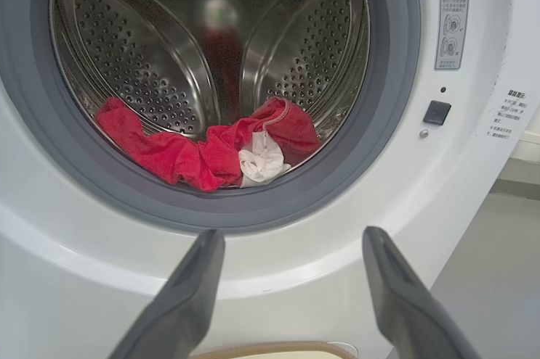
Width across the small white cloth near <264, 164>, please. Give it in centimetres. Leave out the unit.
5.0
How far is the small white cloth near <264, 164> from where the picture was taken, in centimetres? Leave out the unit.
39.7
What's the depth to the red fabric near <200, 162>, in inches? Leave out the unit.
14.9
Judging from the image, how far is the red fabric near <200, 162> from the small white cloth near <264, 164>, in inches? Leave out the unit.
2.7
